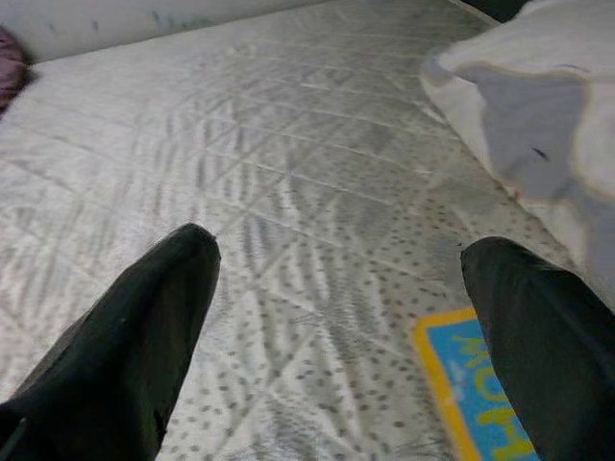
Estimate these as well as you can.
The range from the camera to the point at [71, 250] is 56 cm.
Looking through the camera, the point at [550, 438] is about 7 cm away.
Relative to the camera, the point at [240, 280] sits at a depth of 48 cm.
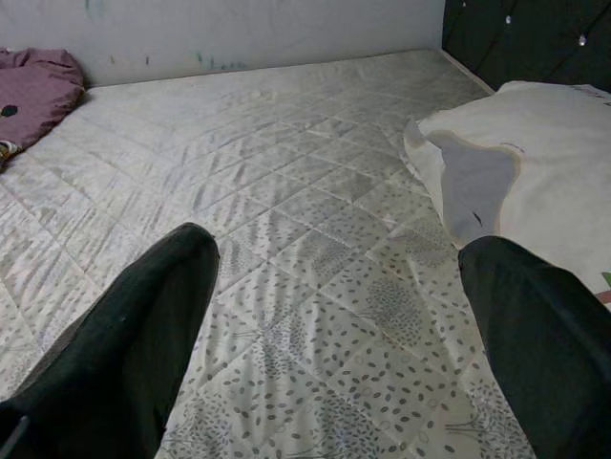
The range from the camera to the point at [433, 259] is 56 cm.
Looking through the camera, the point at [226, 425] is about 40 cm away.
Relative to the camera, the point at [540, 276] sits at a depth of 8 cm.
